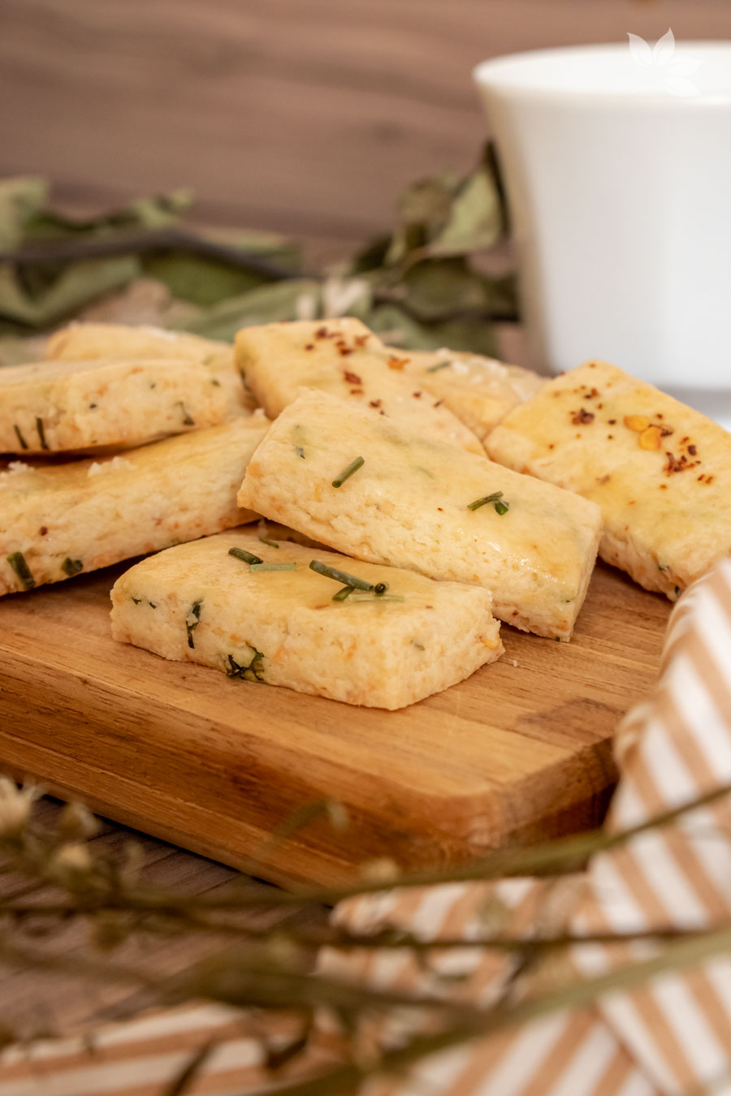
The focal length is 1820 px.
Give me the longest visible dimension of the parmesan shortbread biscuit at column 306, row 622. No need to be exact.
Around 62 mm.
